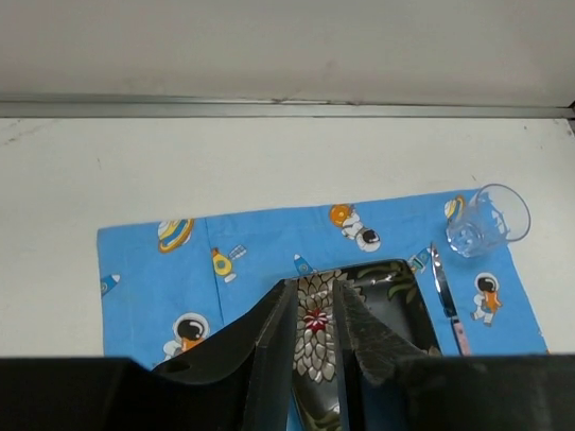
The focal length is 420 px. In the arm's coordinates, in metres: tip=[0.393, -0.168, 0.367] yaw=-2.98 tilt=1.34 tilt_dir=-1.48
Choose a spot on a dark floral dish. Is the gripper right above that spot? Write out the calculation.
Dark floral dish: pixel (385, 286)
Spot straight below the gripper: (236, 387)
Error right in the image ≈ 0.176 m
Error up in the image ≈ 0.126 m
Image right, in the arm's axes = (cos(yaw), sin(yaw)) = (cos(-2.98), sin(-2.98)) = (-0.987, -0.161)
Image up, in the arm's axes = (-sin(yaw), cos(yaw)) = (0.161, -0.987)
Move = error right × image right + error up × image up = 0.176 × (-0.987, -0.161) + 0.126 × (0.161, -0.987) = (-0.153, -0.153) m
Goal = tip + move = (0.393, -0.168) + (-0.153, -0.153) = (0.240, -0.321) m
Length of the move = √((-0.153)² + (-0.153)²) = 0.216 m
Lined up (within 0.02 m)? 0.216 ≥ 0.02, so no
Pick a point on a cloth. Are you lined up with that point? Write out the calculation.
Cloth: pixel (178, 278)
Spot straight below the gripper: (236, 387)
Error right in the image ≈ -0.077 m
Error up in the image ≈ 0.118 m
Image right, in the arm's axes = (cos(yaw), sin(yaw)) = (cos(-2.98), sin(-2.98)) = (-0.987, -0.161)
Image up, in the arm's axes = (-sin(yaw), cos(yaw)) = (0.161, -0.987)
Move = error right × image right + error up × image up = -0.077 × (-0.987, -0.161) + 0.118 × (0.161, -0.987) = (0.095, -0.104) m
Goal = tip + move = (0.393, -0.168) + (0.095, -0.104) = (0.488, -0.272) m
Length of the move = √(0.095² + (-0.104)²) = 0.141 m
Lined up (within 0.02 m)? 0.141 ≥ 0.02, so no
